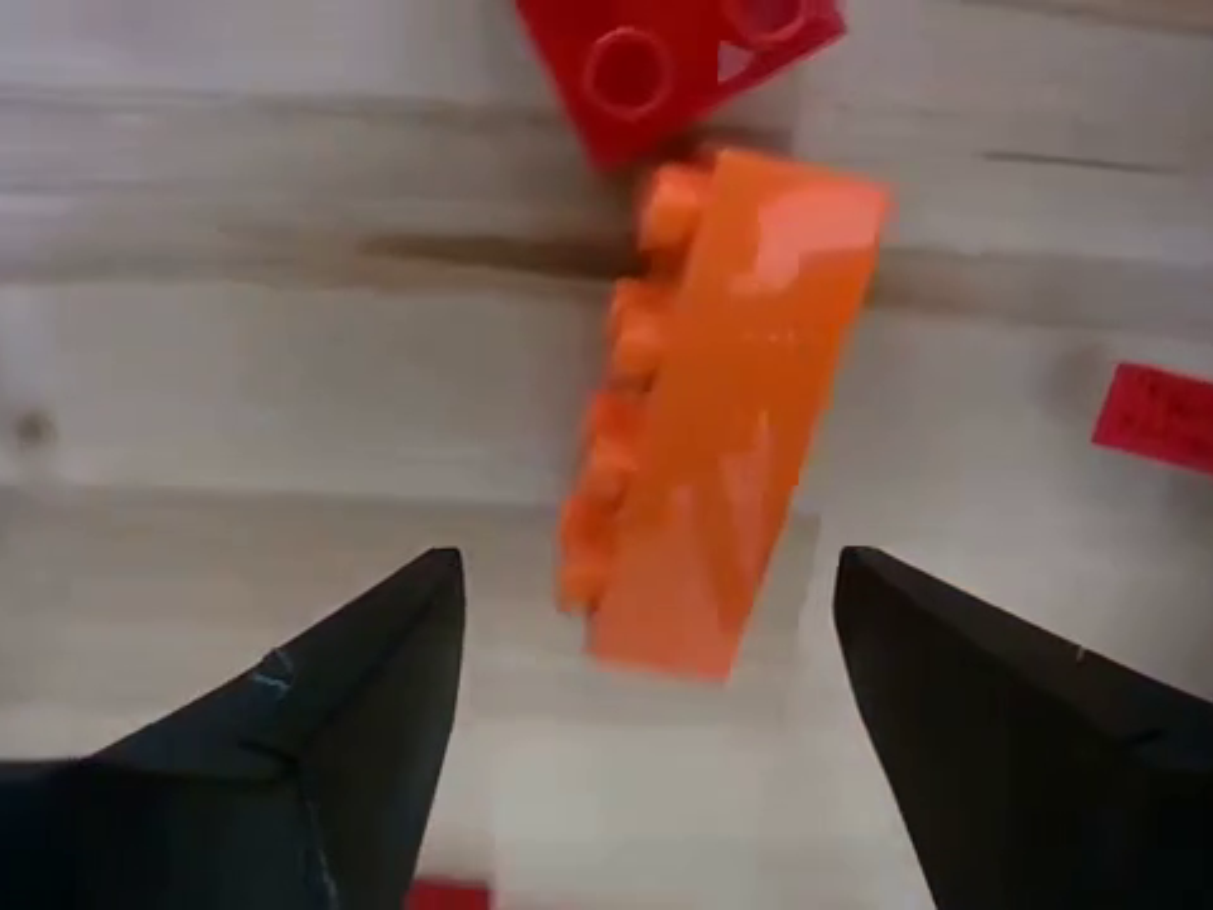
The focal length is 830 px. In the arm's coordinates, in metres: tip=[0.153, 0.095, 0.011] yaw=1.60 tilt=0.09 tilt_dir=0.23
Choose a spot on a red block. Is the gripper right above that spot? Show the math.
Red block: pixel (670, 61)
Spot straight below the gripper: (672, 588)
Offset right in the picture: about -0.002 m
Offset up in the picture: about 0.063 m
Picture right, in the arm's axes = (cos(yaw), sin(yaw)) = (cos(1.60), sin(1.60)) = (-0.029, 1.000)
Picture up, in the arm's axes = (-sin(yaw), cos(yaw)) = (-1.000, -0.029)
Move = offset right * picture right + offset up * picture up = -0.002 * (-0.029, 1.000) + 0.063 * (-1.000, -0.029) = (-0.063, -0.004) m
New position = tip + move = (0.153, 0.095) + (-0.063, -0.004) = (0.090, 0.091) m
Length of the move = sqrt((-0.063)^2 + (-0.004)^2) = 0.063 m
Lined up (within 0.02 m)? 0.063 >= 0.02, so no
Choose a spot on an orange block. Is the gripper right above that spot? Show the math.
Orange block: pixel (724, 415)
Spot straight below the gripper: (672, 588)
Offset right in the picture: about 0.004 m
Offset up in the picture: about 0.026 m
Picture right, in the arm's axes = (cos(yaw), sin(yaw)) = (cos(1.60), sin(1.60)) = (-0.029, 1.000)
Picture up, in the arm's axes = (-sin(yaw), cos(yaw)) = (-1.000, -0.029)
Move = offset right * picture right + offset up * picture up = 0.004 * (-0.029, 1.000) + 0.026 * (-1.000, -0.029) = (-0.026, 0.003) m
New position = tip + move = (0.153, 0.095) + (-0.026, 0.003) = (0.127, 0.098) m
Length of the move = sqrt((-0.026)^2 + 0.003^2) = 0.026 m
Lined up (within 0.02 m)? 0.026 >= 0.02, so no
